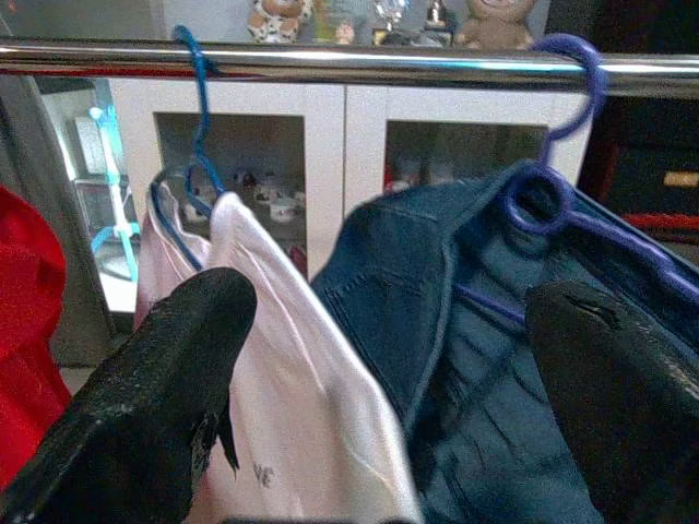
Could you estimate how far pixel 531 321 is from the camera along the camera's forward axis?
0.101 m

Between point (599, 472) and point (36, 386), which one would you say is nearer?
point (599, 472)

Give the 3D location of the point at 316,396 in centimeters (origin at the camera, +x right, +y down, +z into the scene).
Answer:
(-1.7, 6.2, 20.7)

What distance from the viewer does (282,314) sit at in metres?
0.213

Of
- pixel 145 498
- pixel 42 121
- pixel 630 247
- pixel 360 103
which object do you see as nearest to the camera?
pixel 145 498

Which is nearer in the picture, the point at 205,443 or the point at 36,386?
the point at 205,443

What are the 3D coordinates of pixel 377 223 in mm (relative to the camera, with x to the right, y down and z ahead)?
(17, -27, 295)

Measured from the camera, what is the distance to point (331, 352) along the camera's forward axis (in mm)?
183

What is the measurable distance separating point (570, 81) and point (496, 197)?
6.5cm

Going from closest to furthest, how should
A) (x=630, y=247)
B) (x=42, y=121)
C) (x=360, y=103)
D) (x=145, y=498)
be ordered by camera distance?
(x=145, y=498), (x=630, y=247), (x=360, y=103), (x=42, y=121)

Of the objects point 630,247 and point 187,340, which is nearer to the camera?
point 187,340

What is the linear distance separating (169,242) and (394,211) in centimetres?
18.9

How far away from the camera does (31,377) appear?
22.4cm

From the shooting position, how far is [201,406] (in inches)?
2.84

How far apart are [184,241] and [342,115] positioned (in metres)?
0.365

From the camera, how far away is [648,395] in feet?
0.210

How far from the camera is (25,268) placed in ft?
0.830

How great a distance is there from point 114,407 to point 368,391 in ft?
0.379

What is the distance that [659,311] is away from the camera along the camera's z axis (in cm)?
19.1

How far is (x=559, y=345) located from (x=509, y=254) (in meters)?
0.156

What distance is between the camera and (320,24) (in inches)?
32.17

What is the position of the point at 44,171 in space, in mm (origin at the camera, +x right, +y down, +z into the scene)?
(-624, -186, 893)

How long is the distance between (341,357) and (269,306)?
63 mm
